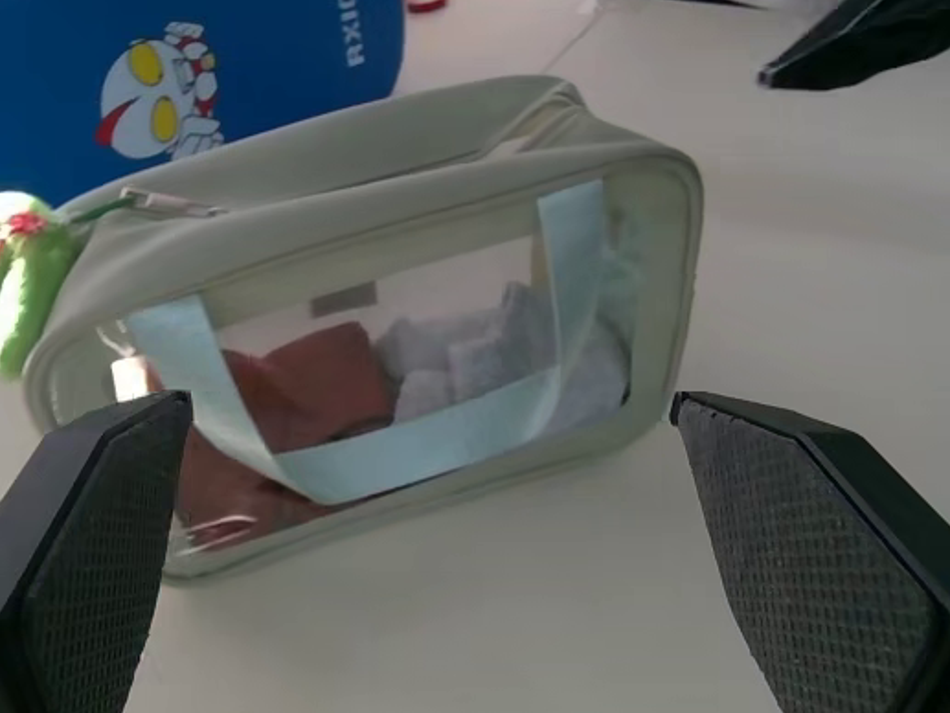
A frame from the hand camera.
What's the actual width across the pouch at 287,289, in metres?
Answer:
Side to side, the width of the pouch at 287,289 is about 0.171 metres.
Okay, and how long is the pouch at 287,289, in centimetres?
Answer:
Lengthwise, the pouch at 287,289 comes in at around 24.8 centimetres.
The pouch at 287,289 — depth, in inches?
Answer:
The estimated depth of the pouch at 287,289 from the camera is 9.6 inches.
